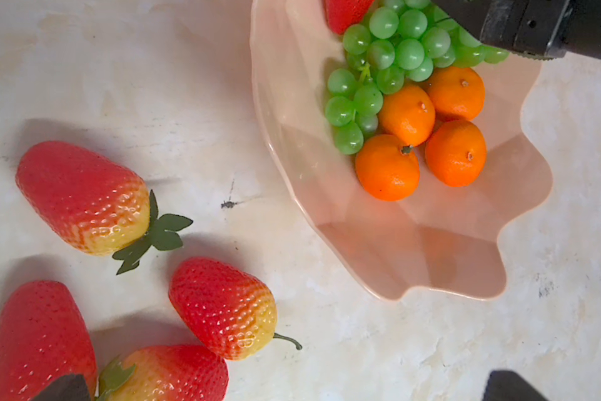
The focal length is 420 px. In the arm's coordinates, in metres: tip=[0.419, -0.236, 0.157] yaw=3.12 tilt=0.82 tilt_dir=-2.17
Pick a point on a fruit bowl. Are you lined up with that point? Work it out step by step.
Fruit bowl: pixel (390, 258)
Going straight down, the gripper lands at: (143, 318)
Error right in the picture ≈ 0.130 m
Error up in the picture ≈ 0.027 m
Picture right, in the arm's axes = (cos(yaw), sin(yaw)) = (cos(3.12), sin(3.12)) = (-1.000, 0.022)
Picture up, in the arm's axes = (-sin(yaw), cos(yaw)) = (-0.022, -1.000)
Move = error right × picture right + error up × picture up = 0.130 × (-1.000, 0.022) + 0.027 × (-0.022, -1.000) = (-0.131, -0.024) m
New position = tip + move = (0.419, -0.236) + (-0.131, -0.024) = (0.288, -0.260) m
Length of the move = √((-0.131)² + (-0.024)²) = 0.133 m
Lined up (within 0.02 m)? 0.133 ≥ 0.02, so no
